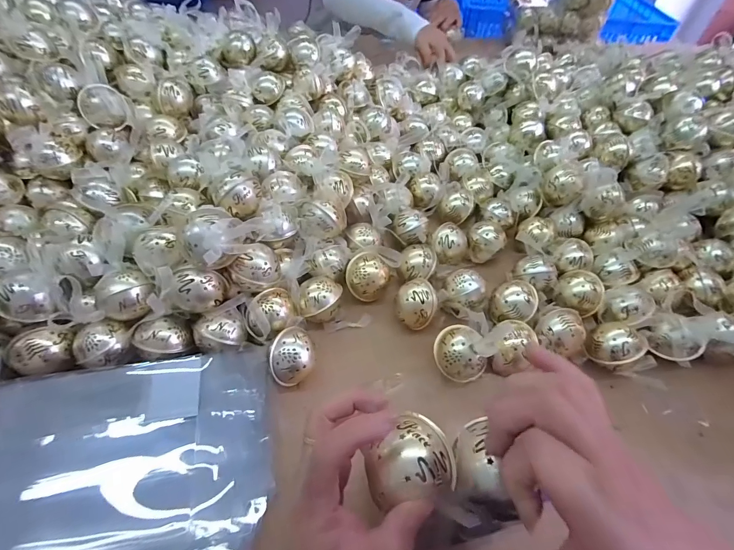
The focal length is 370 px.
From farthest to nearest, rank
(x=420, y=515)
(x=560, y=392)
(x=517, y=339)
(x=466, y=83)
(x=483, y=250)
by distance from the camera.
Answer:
(x=466, y=83) → (x=483, y=250) → (x=517, y=339) → (x=420, y=515) → (x=560, y=392)

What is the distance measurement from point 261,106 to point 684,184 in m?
0.673

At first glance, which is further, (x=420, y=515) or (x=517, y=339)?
(x=517, y=339)

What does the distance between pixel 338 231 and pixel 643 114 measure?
0.543 m

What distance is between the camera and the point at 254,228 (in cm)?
39.0

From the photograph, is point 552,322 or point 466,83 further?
point 466,83

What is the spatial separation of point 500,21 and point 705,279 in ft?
3.500

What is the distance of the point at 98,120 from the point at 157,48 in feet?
0.564

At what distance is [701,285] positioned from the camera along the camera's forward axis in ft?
1.542

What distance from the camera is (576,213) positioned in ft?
1.724

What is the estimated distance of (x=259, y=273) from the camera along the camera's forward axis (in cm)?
39.0

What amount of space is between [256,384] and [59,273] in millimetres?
230

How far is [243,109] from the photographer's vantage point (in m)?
0.592

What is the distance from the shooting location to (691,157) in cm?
55.9

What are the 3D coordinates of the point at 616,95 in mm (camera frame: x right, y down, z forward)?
(419, -302, 621)

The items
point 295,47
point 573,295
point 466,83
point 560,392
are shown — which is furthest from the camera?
point 466,83

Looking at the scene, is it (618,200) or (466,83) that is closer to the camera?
(618,200)

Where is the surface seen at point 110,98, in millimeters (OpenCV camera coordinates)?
(-367, -252, 530)

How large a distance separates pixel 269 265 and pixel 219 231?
0.209ft

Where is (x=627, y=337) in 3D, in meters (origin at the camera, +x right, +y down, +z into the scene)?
(0.285, 0.068, 0.404)

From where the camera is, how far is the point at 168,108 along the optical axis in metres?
0.568

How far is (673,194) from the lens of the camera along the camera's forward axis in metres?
0.582

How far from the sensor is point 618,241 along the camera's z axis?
50.6 cm
